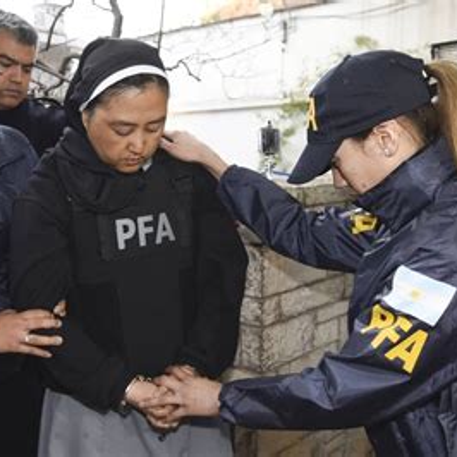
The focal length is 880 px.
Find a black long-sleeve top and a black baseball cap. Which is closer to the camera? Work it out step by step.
Black long-sleeve top: pixel (100, 286), depth: about 164.5 cm
Black baseball cap: pixel (358, 103), depth: about 143.6 cm
Compare the depths: 143.6 < 164.5
Closer to the camera: black baseball cap
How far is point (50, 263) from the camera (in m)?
1.59
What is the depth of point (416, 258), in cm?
139.9
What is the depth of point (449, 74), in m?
1.48
